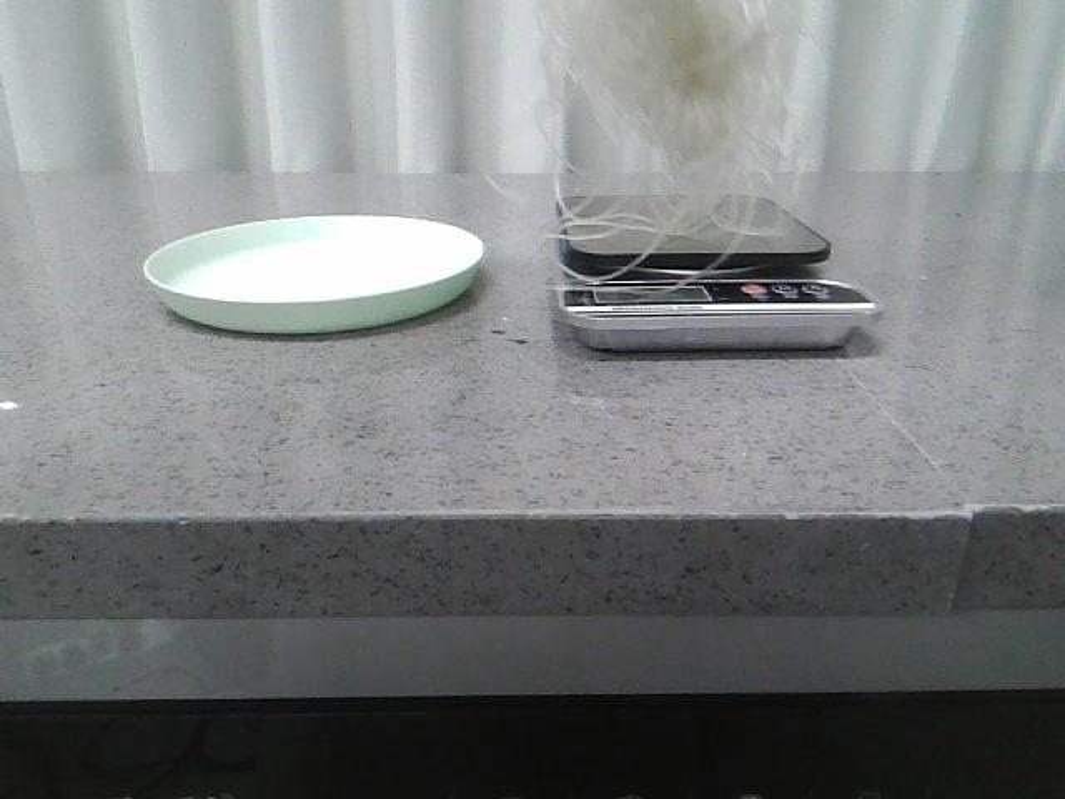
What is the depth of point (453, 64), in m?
0.857
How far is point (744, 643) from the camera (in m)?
0.300
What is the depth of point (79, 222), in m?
0.875
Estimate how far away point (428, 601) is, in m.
0.269
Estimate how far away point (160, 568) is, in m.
0.263
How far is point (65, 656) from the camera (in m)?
0.298
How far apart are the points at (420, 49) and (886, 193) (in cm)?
52.1
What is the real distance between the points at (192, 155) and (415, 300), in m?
0.571
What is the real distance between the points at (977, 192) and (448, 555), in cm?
87.7
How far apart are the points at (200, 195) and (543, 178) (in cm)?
36.3
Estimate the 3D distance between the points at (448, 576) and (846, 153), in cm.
81.4
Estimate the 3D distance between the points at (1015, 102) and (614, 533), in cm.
86.4
